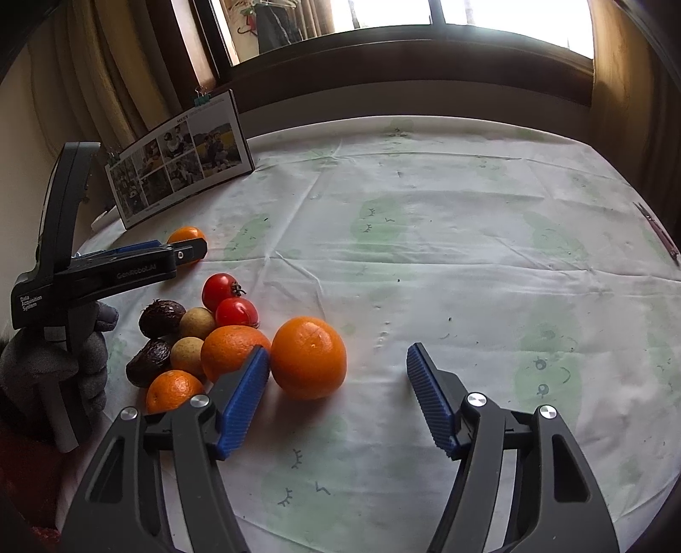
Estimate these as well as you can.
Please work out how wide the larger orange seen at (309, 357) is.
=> 0.035 m
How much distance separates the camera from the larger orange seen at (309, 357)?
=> 0.110 m
